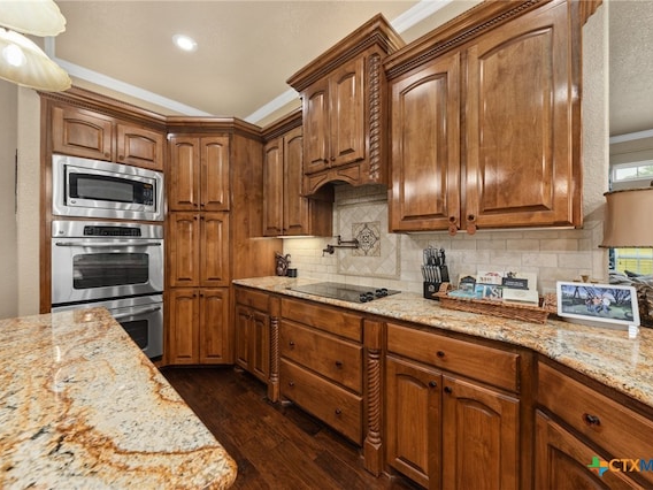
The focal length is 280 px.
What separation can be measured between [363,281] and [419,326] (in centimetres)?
104

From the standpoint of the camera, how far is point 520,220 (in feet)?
4.57

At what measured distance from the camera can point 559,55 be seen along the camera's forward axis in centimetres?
129

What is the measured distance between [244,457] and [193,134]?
2.83 metres

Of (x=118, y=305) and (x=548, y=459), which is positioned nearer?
(x=548, y=459)

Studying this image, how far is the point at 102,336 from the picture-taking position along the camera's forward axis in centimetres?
106

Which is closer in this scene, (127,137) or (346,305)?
(346,305)

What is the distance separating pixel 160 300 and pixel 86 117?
5.75ft

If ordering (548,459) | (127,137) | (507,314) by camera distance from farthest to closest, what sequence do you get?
(127,137)
(507,314)
(548,459)

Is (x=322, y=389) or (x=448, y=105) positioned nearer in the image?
(x=448, y=105)

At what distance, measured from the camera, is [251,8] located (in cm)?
207

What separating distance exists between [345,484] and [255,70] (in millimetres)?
3432

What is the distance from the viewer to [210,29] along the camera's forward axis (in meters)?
2.26

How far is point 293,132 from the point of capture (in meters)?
2.68

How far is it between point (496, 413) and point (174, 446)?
1.26 meters

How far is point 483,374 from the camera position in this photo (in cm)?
122

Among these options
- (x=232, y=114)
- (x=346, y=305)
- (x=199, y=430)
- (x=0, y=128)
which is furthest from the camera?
(x=232, y=114)

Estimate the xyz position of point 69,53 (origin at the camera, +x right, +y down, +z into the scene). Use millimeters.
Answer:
(-2367, -1757, 2490)

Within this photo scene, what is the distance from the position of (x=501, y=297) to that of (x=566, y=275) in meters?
0.41

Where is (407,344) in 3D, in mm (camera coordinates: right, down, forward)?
(415, 516, 1461)

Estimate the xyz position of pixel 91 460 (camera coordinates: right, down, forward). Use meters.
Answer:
(-0.39, 0.35, 0.44)

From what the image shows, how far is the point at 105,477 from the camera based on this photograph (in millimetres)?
410

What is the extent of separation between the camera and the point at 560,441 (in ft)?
3.29
